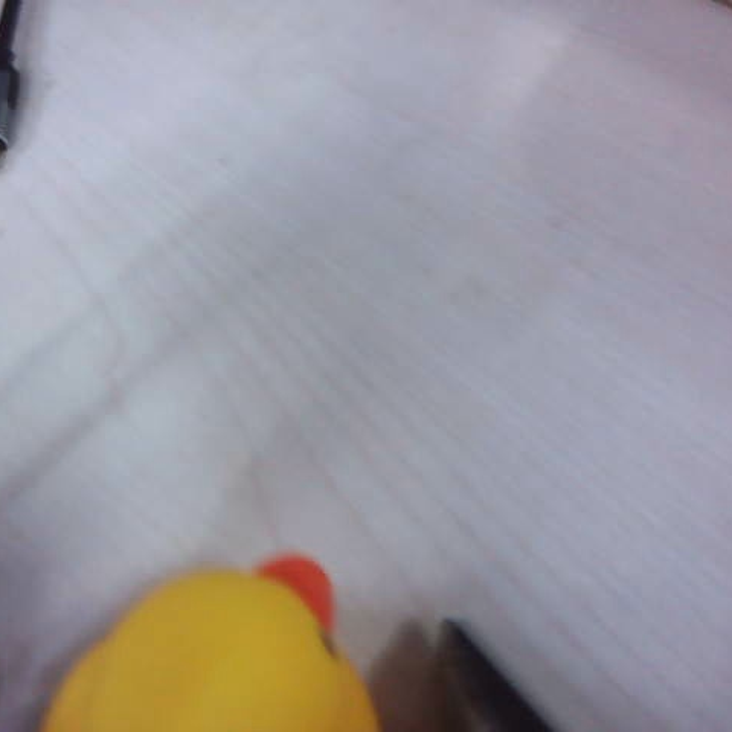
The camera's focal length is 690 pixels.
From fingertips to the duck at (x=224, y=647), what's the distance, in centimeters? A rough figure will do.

2cm

